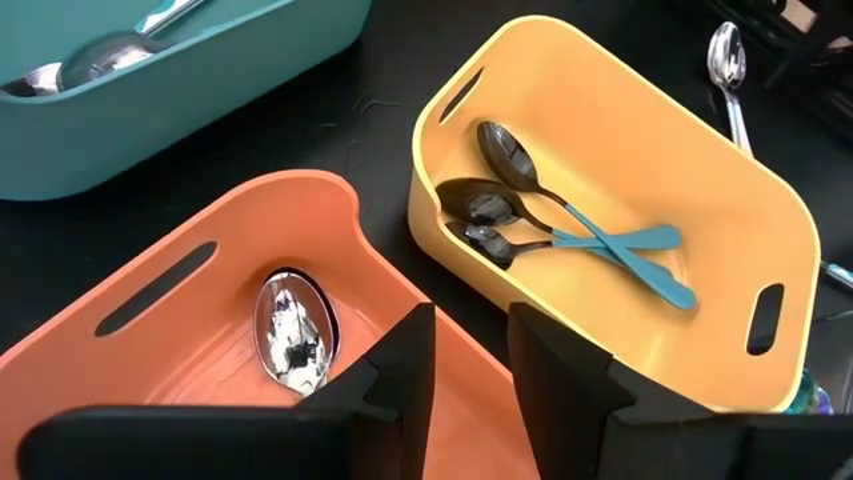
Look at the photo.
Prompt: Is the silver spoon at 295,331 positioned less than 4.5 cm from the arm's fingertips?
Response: no

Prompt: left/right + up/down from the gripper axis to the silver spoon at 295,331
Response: 7.1 cm to the left, 4.8 cm down

